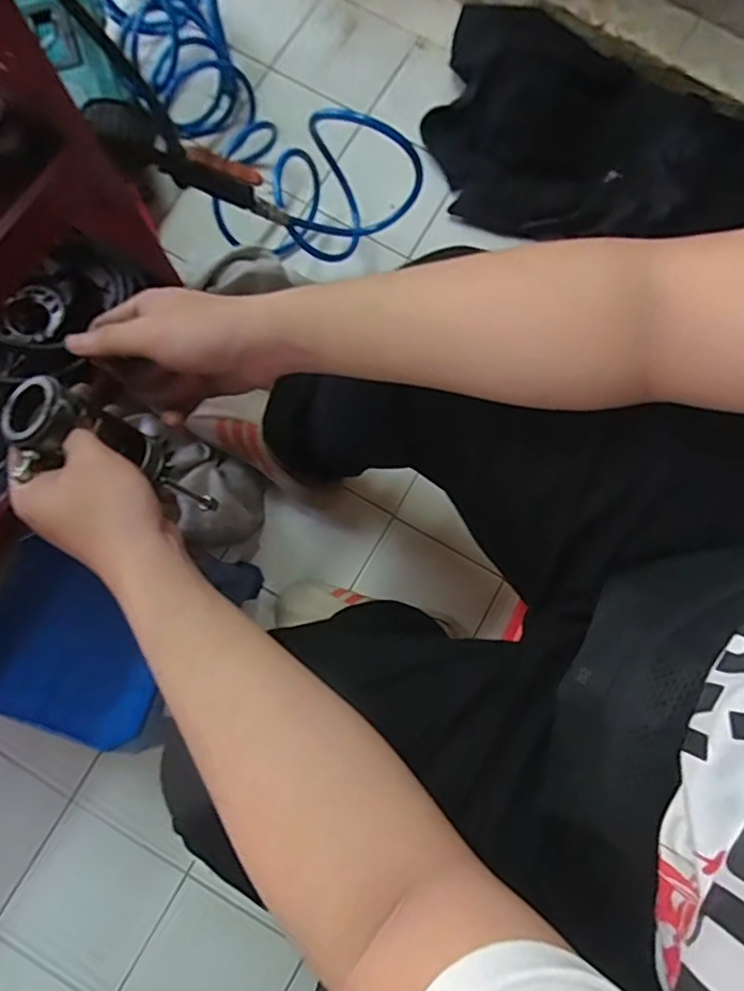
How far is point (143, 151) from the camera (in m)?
0.740
